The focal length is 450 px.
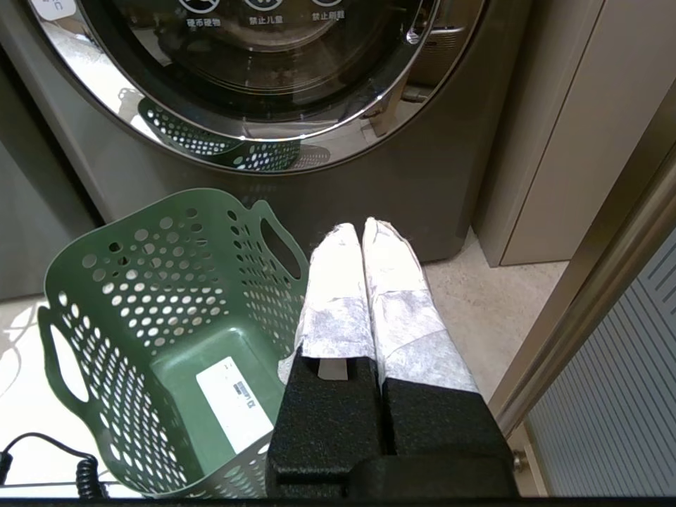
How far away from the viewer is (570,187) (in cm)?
74.6

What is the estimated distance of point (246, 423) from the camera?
714 millimetres

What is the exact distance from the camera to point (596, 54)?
1.871 ft

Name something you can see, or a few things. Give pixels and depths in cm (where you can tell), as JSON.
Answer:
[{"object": "black cable", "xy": [87, 477]}, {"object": "basket", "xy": [151, 296], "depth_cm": 70.2}, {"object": "white sticker", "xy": [233, 401], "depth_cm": 73.8}]

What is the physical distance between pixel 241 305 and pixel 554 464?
1.703ft

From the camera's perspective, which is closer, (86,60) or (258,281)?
(86,60)

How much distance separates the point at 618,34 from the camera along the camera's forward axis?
55.4 centimetres

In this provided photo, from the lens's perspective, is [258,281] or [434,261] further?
[434,261]

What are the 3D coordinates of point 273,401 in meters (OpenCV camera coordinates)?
(-0.109, 0.239, 0.738)

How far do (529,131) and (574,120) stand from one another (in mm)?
60

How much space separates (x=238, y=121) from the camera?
1.975ft

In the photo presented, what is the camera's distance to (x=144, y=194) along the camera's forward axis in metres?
0.702

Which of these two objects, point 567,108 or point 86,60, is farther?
point 567,108

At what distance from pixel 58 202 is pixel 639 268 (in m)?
0.789

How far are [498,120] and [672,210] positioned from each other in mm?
396

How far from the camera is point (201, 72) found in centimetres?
55.4

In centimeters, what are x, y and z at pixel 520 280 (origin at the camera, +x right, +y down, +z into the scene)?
(34.1, 5.1, 88.1)

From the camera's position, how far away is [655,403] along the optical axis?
0.366m
